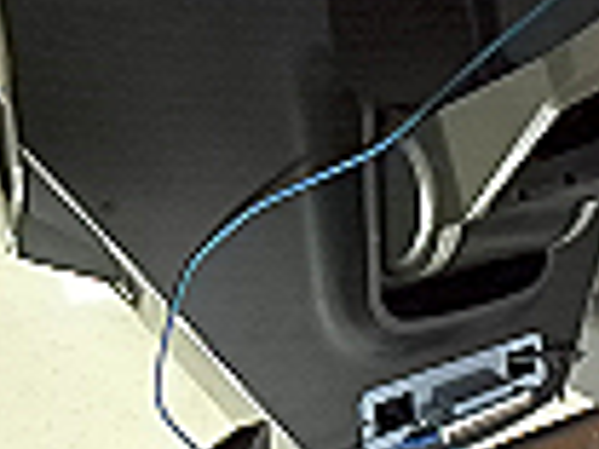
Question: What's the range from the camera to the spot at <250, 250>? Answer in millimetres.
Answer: It's about 380 mm away.

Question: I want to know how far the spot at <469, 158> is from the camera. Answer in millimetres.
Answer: 322 mm from the camera.

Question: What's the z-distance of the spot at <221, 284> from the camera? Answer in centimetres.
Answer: It's 37.3 cm away.

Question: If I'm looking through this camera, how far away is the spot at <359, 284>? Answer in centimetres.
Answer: Depth: 39.2 cm.

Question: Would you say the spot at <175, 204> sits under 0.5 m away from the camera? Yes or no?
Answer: yes

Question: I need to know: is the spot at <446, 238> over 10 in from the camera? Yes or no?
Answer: yes

